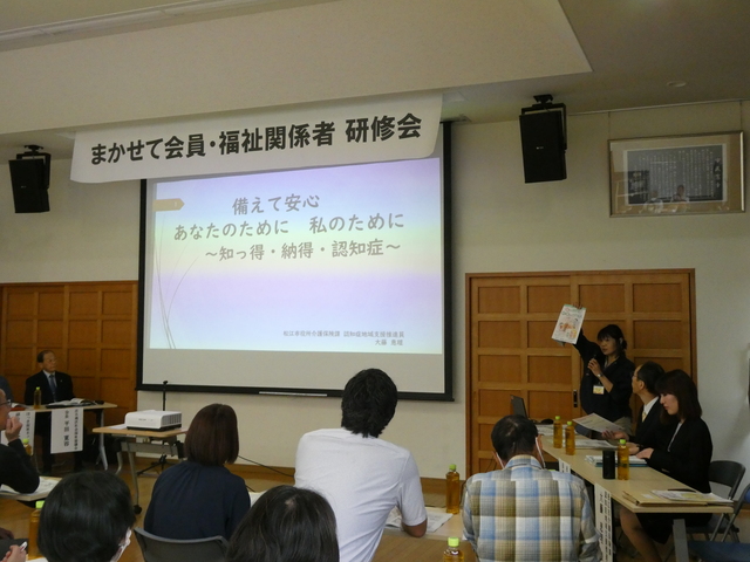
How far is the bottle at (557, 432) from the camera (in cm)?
554.0
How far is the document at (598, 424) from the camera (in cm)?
547.0
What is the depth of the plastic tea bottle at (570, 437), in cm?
523.2
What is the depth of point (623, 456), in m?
4.420
